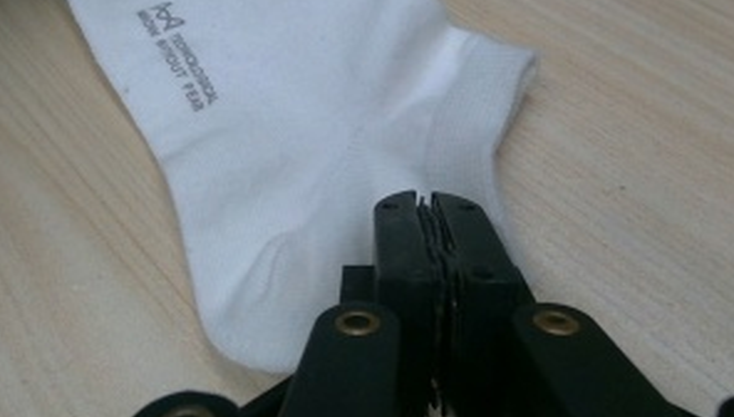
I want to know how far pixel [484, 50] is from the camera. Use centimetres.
11.8
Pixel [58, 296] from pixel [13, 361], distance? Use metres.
0.015
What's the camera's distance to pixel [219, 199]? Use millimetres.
107
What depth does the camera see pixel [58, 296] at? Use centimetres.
12.2
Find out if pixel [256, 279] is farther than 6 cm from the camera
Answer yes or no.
yes
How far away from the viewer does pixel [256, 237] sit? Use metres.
0.102
